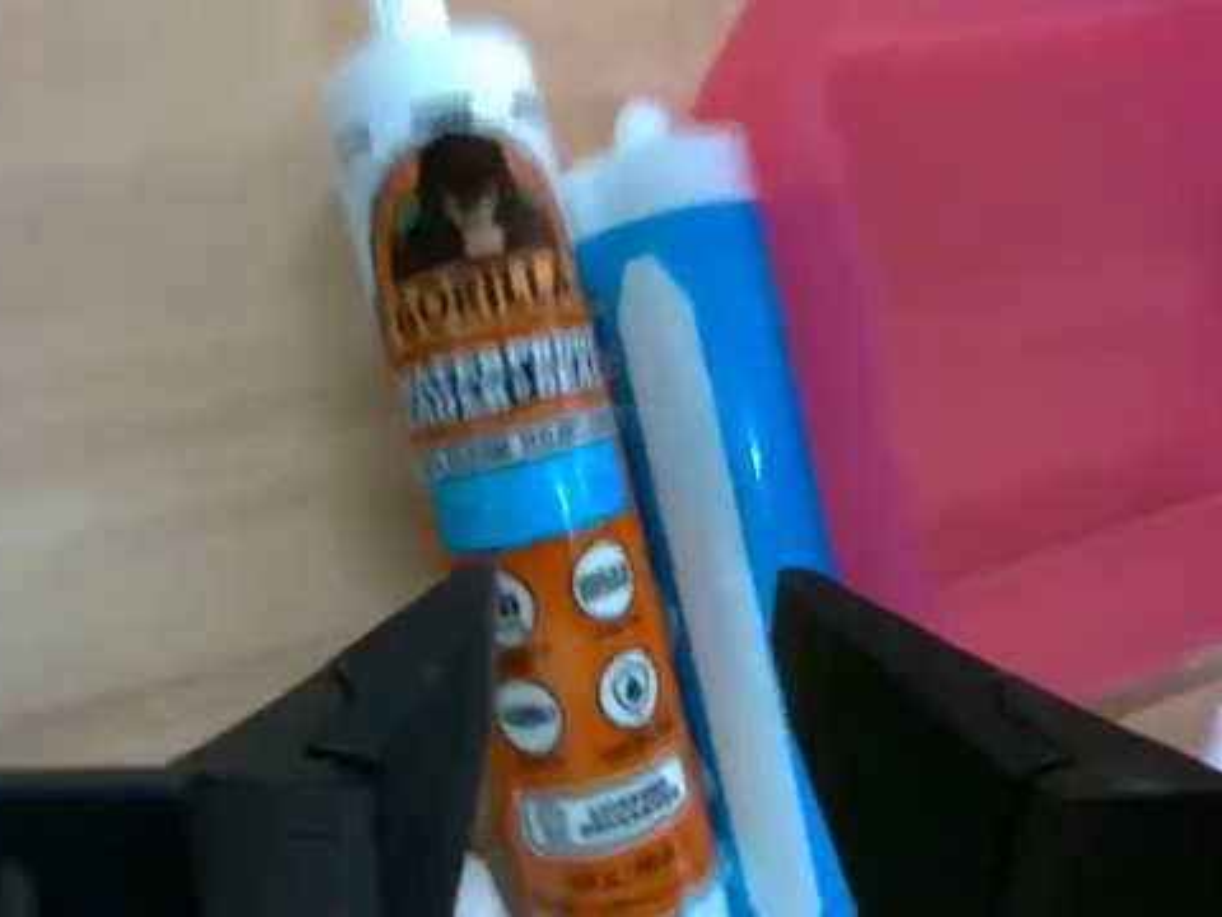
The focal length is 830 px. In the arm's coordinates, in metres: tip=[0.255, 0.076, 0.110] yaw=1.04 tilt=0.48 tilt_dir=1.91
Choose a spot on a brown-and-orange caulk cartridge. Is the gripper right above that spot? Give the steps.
Brown-and-orange caulk cartridge: pixel (497, 485)
Where the gripper would land: (526, 561)
Gap right in the picture ≈ -0.006 m
Gap up in the picture ≈ 0.016 m
Picture right, in the arm's axes = (cos(yaw), sin(yaw)) = (cos(1.04), sin(1.04)) = (0.506, 0.862)
Picture up, in the arm's axes = (-sin(yaw), cos(yaw)) = (-0.862, 0.506)
Move = gap right · picture right + gap up · picture up = -0.006 · (0.506, 0.862) + 0.016 · (-0.862, 0.506) = (-0.017, 0.003) m
Target = tip + move = (0.255, 0.076) + (-0.017, 0.003) = (0.238, 0.079) m
Length of the move = √((-0.017)² + 0.003²) = 0.017 m
Lined up (within 0.02 m)? 0.017 < 0.02, so yes
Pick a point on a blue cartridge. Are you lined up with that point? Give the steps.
Blue cartridge: pixel (701, 510)
Where the gripper would land: (526, 561)
Gap right in the picture ≈ 0.044 m
Gap up in the picture ≈ 0.010 m
Picture right, in the arm's axes = (cos(yaw), sin(yaw)) = (cos(1.04), sin(1.04)) = (0.506, 0.862)
Picture up, in the arm's axes = (-sin(yaw), cos(yaw)) = (-0.862, 0.506)
Move = gap right · picture right + gap up · picture up = 0.044 · (0.506, 0.862) + 0.010 · (-0.862, 0.506) = (0.014, 0.043) m
Target = tip + move = (0.255, 0.076) + (0.014, 0.043) = (0.269, 0.119) m
Length of the move = √(0.014² + 0.043²) = 0.045 m
Lined up (within 0.02 m)? 0.045 ≥ 0.02, so no
